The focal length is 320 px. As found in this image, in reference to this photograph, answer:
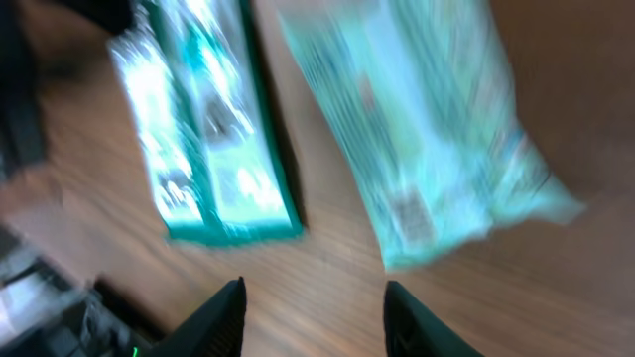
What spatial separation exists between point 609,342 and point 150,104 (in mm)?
292

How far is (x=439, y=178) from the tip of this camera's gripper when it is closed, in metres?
0.070

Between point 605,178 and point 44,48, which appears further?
point 44,48

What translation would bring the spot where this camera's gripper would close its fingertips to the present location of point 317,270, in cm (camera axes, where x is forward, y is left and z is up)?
(11.7, -0.2, -2.6)

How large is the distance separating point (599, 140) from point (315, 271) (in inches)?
6.33

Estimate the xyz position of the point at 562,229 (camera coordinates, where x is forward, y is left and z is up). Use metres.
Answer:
(0.131, -0.102, -0.021)

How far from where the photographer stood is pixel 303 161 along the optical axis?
0.630 feet

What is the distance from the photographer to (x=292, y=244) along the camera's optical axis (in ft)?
0.713

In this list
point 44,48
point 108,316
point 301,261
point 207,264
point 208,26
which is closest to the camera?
point 208,26

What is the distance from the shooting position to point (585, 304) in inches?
5.29

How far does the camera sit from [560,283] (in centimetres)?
13.7

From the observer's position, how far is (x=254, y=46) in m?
0.185

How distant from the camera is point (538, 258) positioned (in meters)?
0.139

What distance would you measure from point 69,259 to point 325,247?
0.473 meters

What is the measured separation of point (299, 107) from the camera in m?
0.183

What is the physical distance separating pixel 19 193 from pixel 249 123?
0.554 meters

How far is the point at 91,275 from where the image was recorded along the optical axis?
0.448m

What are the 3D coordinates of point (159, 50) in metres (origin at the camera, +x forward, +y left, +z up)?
(0.213, 0.104, 0.085)

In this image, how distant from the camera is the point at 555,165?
12.6 cm

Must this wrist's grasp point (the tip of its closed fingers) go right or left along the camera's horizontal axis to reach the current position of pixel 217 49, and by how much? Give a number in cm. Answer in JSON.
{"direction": "left", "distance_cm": 5.5}

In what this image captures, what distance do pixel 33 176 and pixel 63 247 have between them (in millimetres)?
113

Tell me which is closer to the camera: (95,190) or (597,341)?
(597,341)

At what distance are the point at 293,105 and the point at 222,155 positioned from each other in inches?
2.32

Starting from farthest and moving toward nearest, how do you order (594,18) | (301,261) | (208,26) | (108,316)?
(108,316)
(301,261)
(208,26)
(594,18)

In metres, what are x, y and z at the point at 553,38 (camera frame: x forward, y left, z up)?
(0.115, -0.087, 0.051)

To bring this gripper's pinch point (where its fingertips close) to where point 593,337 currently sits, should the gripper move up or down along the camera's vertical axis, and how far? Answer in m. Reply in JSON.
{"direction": "down", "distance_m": 0.034}

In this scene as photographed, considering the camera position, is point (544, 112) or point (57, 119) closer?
point (544, 112)
